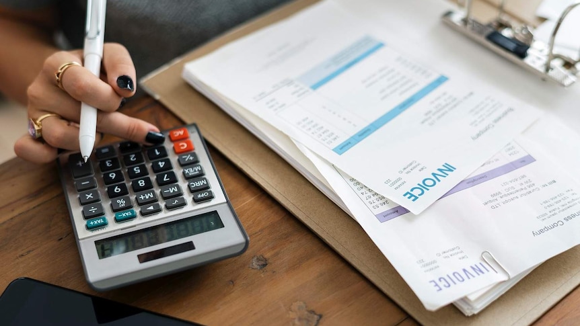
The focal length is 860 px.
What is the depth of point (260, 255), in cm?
53.7
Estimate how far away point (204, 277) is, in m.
0.526
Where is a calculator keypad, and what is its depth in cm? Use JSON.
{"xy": [140, 183], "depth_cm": 55.4}
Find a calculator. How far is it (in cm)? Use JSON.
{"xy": [149, 210], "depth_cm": 53.8}
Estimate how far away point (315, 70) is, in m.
0.641
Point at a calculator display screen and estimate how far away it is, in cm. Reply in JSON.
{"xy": [158, 234], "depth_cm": 52.9}
